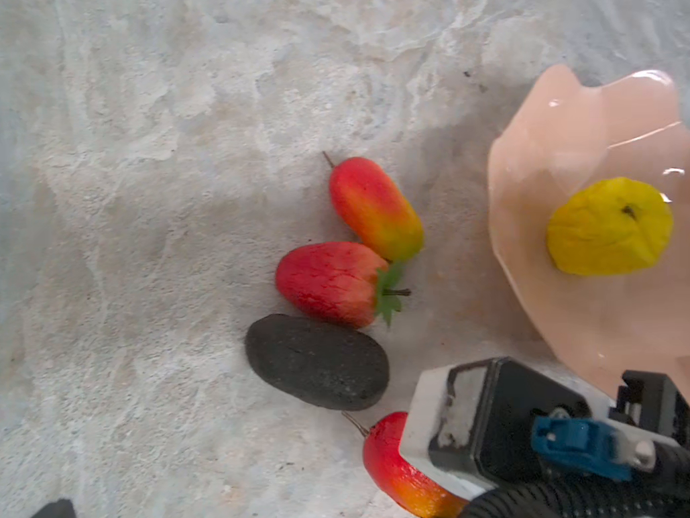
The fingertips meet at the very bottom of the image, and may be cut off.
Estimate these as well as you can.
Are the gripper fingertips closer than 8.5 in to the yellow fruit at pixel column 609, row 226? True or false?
false

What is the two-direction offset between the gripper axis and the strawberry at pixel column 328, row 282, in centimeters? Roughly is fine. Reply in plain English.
The sideways and vertical offset from the gripper's axis to the strawberry at pixel column 328, row 282 is 2 cm to the right and 6 cm down.

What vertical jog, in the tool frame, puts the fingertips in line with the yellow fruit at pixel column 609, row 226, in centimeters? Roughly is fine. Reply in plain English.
The gripper's vertical error to the yellow fruit at pixel column 609, row 226, expressed in its own frame, is 4 cm down.

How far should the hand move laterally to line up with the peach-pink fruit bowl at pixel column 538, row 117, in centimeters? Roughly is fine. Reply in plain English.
The off-center distance of the peach-pink fruit bowl at pixel column 538, row 117 from the gripper centerline is 20 cm to the right.

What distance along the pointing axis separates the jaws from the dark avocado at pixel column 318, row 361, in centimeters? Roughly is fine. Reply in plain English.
In the gripper's forward direction, the gap from the tips to the dark avocado at pixel column 318, row 361 measures 16 cm.

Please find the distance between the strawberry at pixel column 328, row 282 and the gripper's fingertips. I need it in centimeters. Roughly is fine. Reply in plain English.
The strawberry at pixel column 328, row 282 lies roughly 21 cm from the fingertips.

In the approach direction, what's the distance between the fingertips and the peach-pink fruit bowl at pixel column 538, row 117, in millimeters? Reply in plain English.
Looking down the gripper's axis, the fingertips are behind the peach-pink fruit bowl at pixel column 538, row 117 by 305 mm.

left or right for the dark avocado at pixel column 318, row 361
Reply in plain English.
With the gripper as reference, the dark avocado at pixel column 318, row 361 sits to the right.

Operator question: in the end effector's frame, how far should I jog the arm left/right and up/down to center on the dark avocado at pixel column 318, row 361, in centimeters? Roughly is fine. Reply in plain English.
To line the gripper up with the dark avocado at pixel column 318, row 361 in its own frame, it should move 2 cm to the right and 9 cm down.

